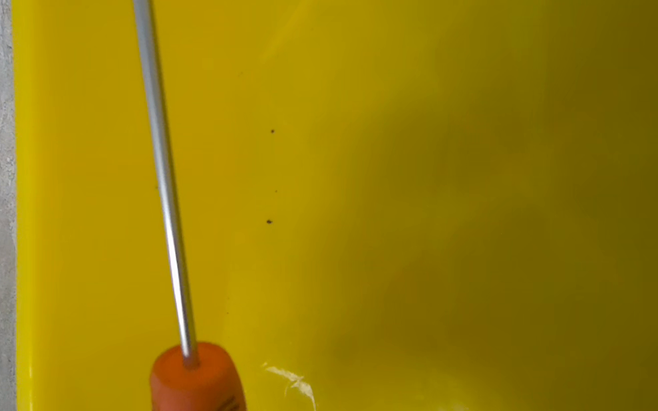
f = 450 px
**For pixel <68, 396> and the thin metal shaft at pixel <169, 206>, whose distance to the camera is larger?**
Pixel <68, 396>.

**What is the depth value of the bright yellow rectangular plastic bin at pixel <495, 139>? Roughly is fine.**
11 centimetres.

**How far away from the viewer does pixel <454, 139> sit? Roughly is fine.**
12 centimetres.

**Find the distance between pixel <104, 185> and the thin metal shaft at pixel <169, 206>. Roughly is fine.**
5 centimetres.

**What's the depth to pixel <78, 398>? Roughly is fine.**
11 centimetres.

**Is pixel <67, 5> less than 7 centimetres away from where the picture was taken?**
Nope.

